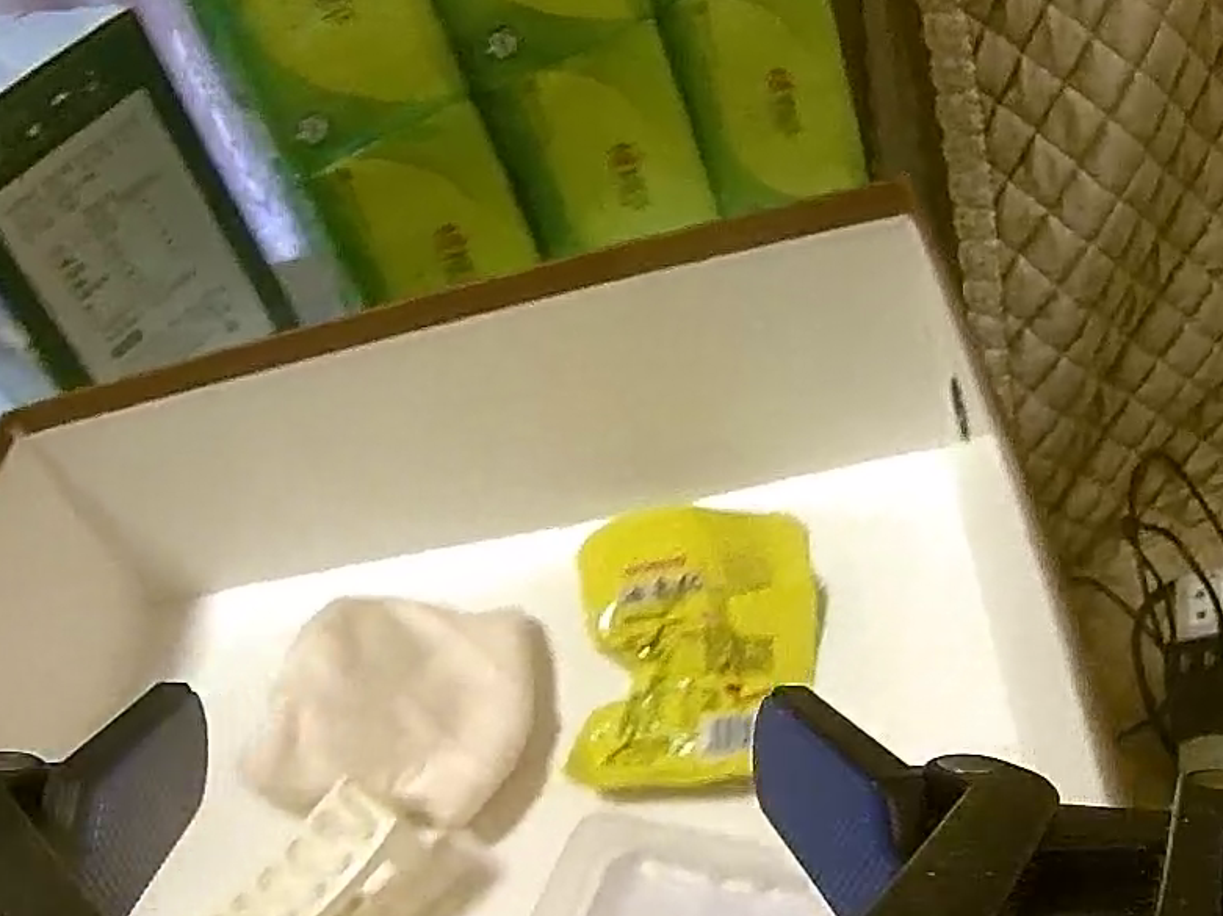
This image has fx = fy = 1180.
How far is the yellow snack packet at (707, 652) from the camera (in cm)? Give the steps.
True size ~ 7.1 cm
Edges: (599, 646), (815, 659)
Apparent size = sqrt((815 - 599)**2 + (659 - 646)**2) = 216 px
Distance from the camera = focal length * true size / apparent size = 1180 * 7.1 / 216 = 38.8 cm
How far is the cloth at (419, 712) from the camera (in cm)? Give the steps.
True size ~ 8.4 cm
Edges: (272, 698), (534, 724)
Apparent size = sqrt((534 - 272)**2 + (724 - 698)**2) = 263 px
Distance from the camera = focal length * true size / apparent size = 1180 * 8.4 / 263 = 37.7 cm
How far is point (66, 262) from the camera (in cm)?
51.0
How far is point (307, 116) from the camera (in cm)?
44.2
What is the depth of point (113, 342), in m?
0.539
